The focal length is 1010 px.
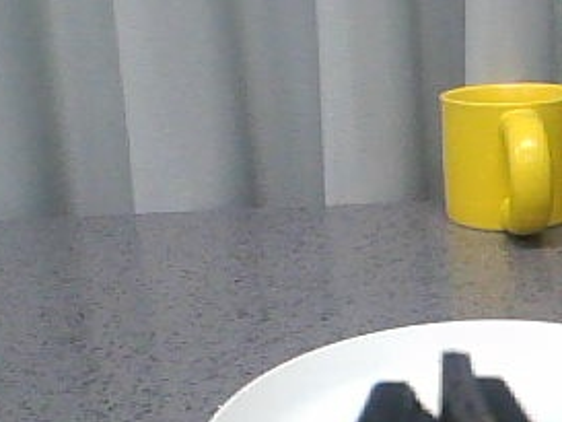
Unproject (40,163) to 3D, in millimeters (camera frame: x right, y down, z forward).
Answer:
(-171, -34, 766)

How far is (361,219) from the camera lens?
67.9 centimetres

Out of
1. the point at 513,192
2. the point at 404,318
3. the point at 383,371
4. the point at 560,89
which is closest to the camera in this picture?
the point at 383,371

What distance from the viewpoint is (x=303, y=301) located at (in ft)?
1.741

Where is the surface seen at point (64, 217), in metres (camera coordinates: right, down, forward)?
(-0.157, 0.005, 0.783)

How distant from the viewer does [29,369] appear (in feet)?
1.572

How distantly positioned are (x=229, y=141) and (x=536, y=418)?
0.413 meters

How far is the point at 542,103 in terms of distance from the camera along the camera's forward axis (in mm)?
592

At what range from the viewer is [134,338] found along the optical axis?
0.503 meters

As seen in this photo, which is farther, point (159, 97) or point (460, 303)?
point (159, 97)

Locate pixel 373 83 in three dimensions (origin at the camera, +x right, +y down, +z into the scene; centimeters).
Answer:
(6.4, -8.9, 70.0)

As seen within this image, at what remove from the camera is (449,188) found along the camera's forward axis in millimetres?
643

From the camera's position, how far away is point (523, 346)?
1.335 feet

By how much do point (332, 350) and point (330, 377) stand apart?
12 mm

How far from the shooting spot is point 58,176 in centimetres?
77.7

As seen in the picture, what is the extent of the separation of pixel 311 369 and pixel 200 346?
9.4 centimetres

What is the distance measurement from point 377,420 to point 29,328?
17.59 inches

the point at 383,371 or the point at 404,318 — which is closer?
the point at 383,371

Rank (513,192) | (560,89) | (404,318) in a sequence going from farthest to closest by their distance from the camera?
(560,89), (513,192), (404,318)

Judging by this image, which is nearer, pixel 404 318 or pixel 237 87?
pixel 404 318

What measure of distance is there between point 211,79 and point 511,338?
37.5 centimetres

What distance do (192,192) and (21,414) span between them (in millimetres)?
328

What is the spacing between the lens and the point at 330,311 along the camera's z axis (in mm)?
510
